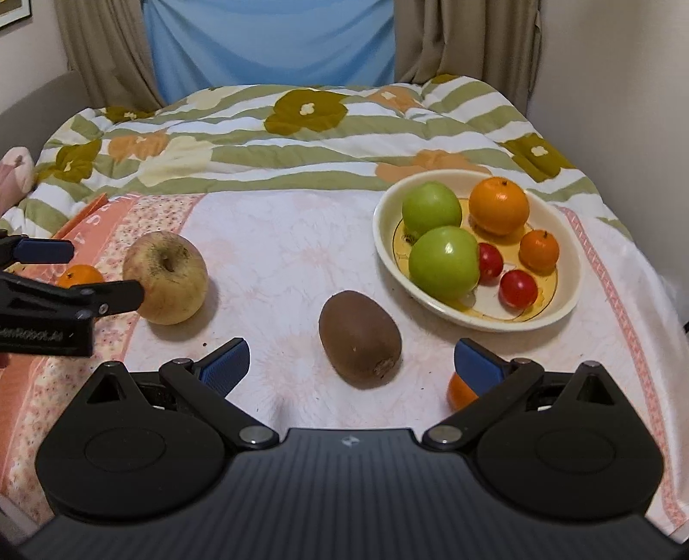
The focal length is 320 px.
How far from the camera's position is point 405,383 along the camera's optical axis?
0.680ft

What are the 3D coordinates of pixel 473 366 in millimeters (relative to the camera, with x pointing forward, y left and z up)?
(115, -48, -38)

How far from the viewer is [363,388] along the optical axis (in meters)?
0.206

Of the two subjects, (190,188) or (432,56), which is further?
(432,56)

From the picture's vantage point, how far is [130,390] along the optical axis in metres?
0.065

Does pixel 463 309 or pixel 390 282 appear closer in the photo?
pixel 463 309

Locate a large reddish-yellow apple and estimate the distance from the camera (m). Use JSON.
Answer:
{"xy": [166, 277], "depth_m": 0.202}

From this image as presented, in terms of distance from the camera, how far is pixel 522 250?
0.264 meters

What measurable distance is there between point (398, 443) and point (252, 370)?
0.182 m

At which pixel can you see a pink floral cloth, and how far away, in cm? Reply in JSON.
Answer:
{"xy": [280, 241], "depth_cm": 30.1}

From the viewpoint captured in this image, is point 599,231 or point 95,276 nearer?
point 95,276

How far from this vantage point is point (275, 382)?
20.8cm

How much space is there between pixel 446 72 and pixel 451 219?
1.083 m

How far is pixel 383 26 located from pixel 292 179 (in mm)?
1007

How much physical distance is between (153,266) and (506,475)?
230 mm

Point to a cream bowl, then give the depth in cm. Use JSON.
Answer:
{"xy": [564, 302], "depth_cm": 21.5}

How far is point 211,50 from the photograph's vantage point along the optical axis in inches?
44.82

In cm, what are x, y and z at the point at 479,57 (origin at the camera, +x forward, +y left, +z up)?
(101.2, -52.4, 84.3)

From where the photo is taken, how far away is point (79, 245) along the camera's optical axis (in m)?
0.297

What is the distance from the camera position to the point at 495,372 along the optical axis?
9.6 centimetres

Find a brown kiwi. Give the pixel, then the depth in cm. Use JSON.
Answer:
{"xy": [359, 338], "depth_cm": 19.6}
